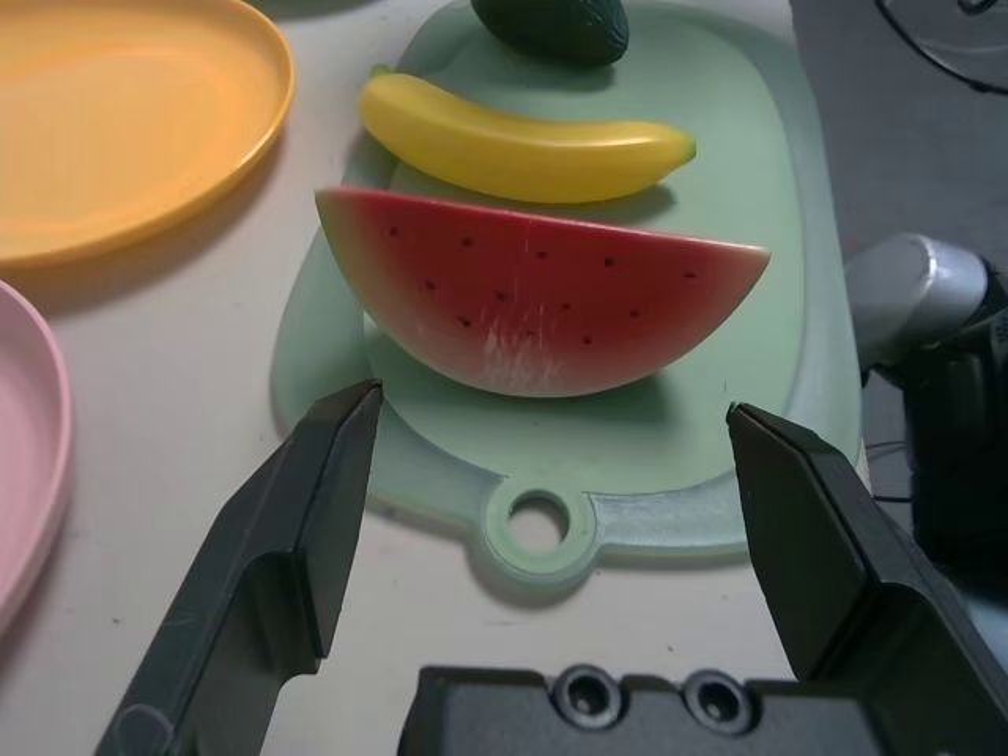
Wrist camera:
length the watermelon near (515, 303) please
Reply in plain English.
End to end, the watermelon near (515, 303) spans about 10.5 cm.
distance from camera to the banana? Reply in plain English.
The banana has a depth from the camera of 25.3 cm.
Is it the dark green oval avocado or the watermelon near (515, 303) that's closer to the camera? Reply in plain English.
The dark green oval avocado and the watermelon near (515, 303) differ in depth, and the closer of them is the watermelon.
